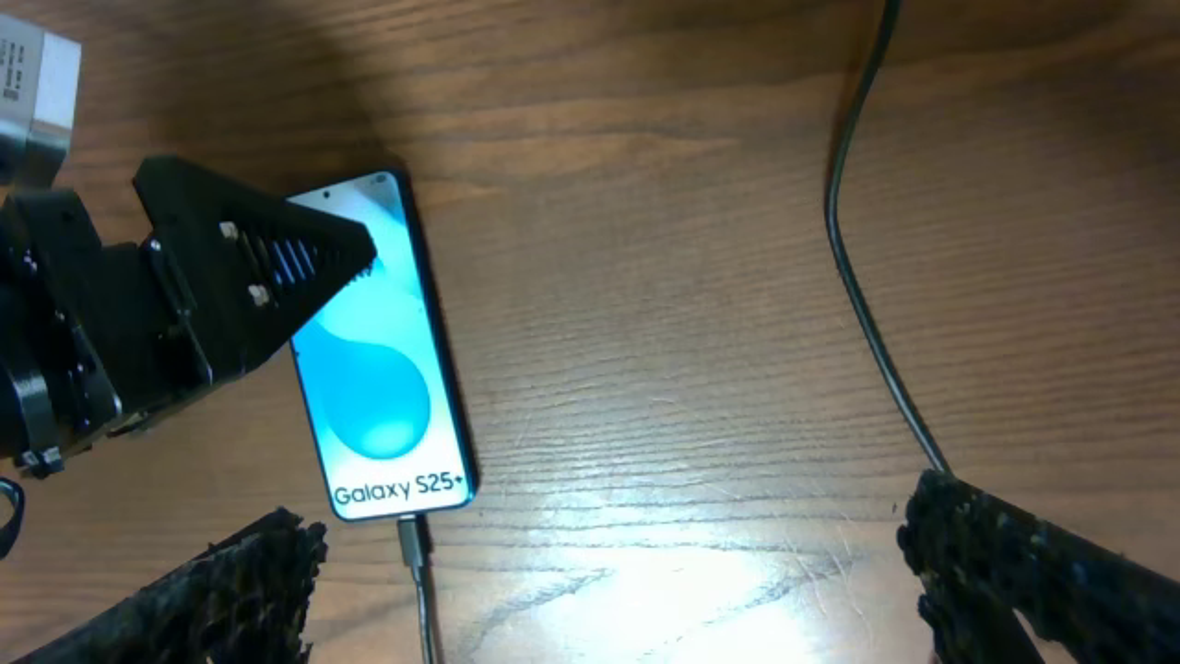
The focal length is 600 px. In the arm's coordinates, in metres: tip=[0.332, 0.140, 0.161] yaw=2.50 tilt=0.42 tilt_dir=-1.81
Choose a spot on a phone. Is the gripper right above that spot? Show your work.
Phone: pixel (391, 432)
Where the gripper would land: (652, 391)
Error right in the image ≈ -0.120 m
Error up in the image ≈ -0.022 m
Image right, in the arm's axes = (cos(yaw), sin(yaw)) = (cos(2.50), sin(2.50)) = (-0.801, 0.598)
Image up, in the arm's axes = (-sin(yaw), cos(yaw)) = (-0.598, -0.801)
Move = error right × image right + error up × image up = -0.120 × (-0.801, 0.598) + (-0.022) × (-0.598, -0.801) = (0.109, -0.054) m
Target = tip + move = (0.332, 0.140) + (0.109, -0.054) = (0.441, 0.086) m
Distance to move = √(0.109² + (-0.054)²) = 0.122 m
Lined up (within 0.02 m)? 0.122 ≥ 0.02, so no
